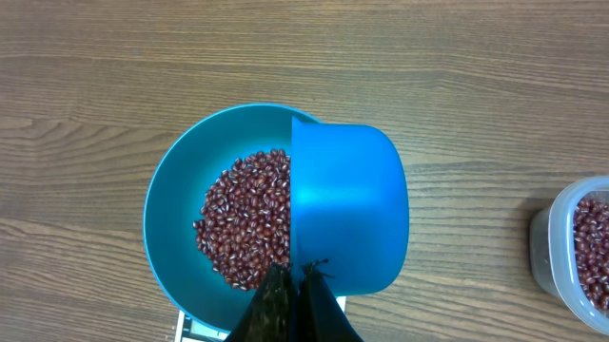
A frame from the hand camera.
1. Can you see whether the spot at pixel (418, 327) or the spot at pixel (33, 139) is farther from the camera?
the spot at pixel (33, 139)
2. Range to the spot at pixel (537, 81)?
~32.9 cm
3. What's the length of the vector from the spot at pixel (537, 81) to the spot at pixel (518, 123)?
~5.4 cm
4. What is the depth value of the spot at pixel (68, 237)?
~33.6 cm
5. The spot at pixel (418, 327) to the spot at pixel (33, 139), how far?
~47.8 cm
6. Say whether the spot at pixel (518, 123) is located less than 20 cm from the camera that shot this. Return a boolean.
false
